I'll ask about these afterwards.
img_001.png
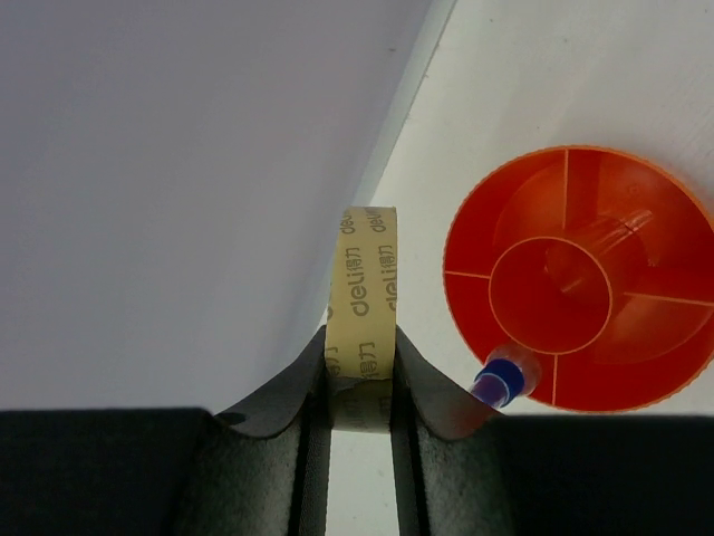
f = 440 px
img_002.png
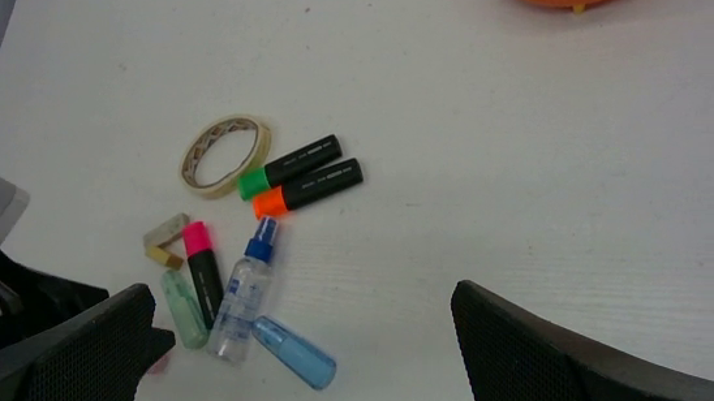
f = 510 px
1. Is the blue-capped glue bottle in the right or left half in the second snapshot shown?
Left
